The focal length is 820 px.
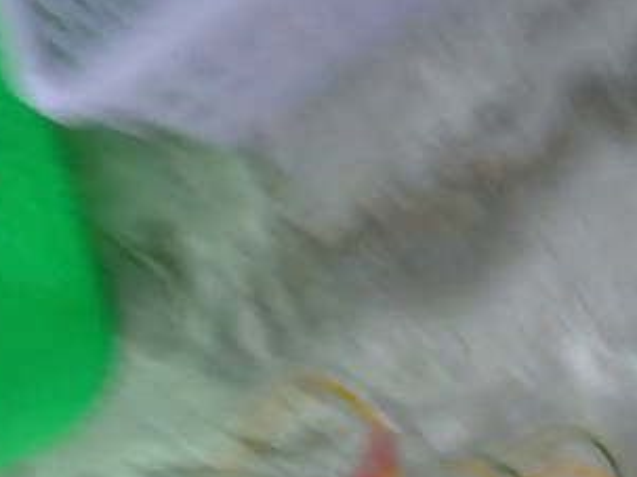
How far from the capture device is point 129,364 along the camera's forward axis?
29.8cm

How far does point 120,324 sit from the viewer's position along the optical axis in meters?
0.303

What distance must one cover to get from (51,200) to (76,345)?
5.5cm

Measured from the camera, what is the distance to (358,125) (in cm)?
27.0

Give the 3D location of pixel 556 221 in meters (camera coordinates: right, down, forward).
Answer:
(0.069, -0.005, 0.234)

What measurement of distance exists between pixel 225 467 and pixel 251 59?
132mm

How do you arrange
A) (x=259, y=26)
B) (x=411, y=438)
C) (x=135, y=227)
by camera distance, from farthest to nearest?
(x=135, y=227)
(x=411, y=438)
(x=259, y=26)

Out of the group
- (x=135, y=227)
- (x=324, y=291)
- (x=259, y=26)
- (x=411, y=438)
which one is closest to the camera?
(x=259, y=26)

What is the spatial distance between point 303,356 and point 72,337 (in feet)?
0.242

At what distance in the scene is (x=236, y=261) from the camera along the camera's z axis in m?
0.284

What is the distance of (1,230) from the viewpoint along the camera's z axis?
244mm

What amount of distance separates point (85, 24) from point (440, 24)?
10.9 centimetres

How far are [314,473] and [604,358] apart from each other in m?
0.097

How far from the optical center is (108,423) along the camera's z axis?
0.298 meters

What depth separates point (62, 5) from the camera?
0.825 feet

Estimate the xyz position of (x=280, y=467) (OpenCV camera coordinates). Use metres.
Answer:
(-0.012, 0.074, 0.262)

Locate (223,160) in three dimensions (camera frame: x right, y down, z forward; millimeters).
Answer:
(-33, -27, 294)

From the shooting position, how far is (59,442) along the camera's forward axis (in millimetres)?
307

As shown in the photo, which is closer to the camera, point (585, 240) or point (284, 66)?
point (585, 240)

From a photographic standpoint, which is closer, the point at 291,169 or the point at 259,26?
the point at 259,26

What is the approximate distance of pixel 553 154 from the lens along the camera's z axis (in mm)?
237

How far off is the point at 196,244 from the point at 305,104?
0.062 metres

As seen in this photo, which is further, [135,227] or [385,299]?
[135,227]
